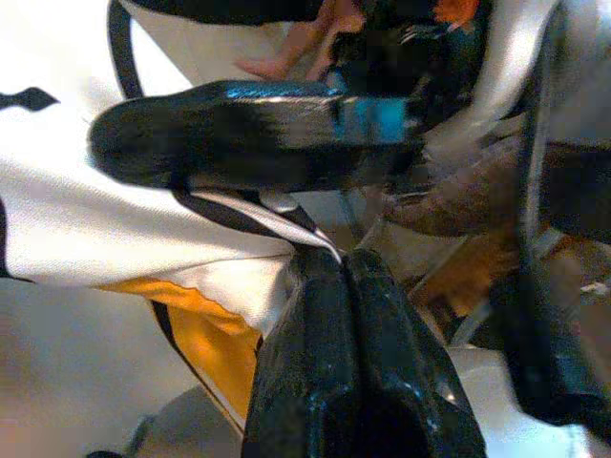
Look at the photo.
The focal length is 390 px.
is the point at (233,297) further away than 0.06 metres from cam
(yes/no) -> yes
Find the real distance, not the image one, between the point at (232,179) and the point at (10,144). In m, please. -> 0.046 metres
The point at (10,144) and the point at (278,300): which one is nearer to the camera? -> the point at (10,144)
What's the camera depth reading for the point at (57,216) in m? -> 0.086 metres
